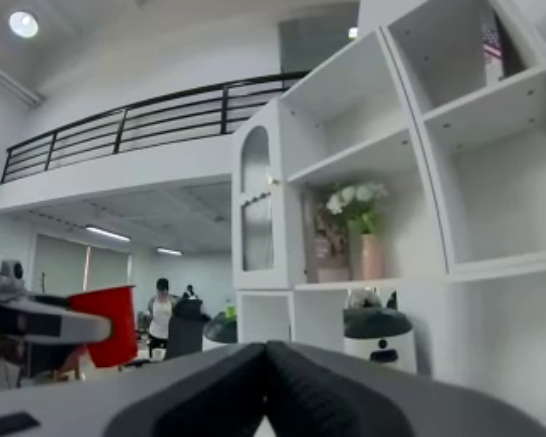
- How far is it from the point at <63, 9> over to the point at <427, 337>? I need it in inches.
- Roughly 258.6 in.
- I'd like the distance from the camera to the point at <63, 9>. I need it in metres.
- Its depth is about 2.938 m.
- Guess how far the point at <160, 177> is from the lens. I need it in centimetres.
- 267.6 cm, roughly.
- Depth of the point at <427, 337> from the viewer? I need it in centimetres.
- The depth is 131.8 cm.
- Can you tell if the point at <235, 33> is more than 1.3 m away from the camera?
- Yes
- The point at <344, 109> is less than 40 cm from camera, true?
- No
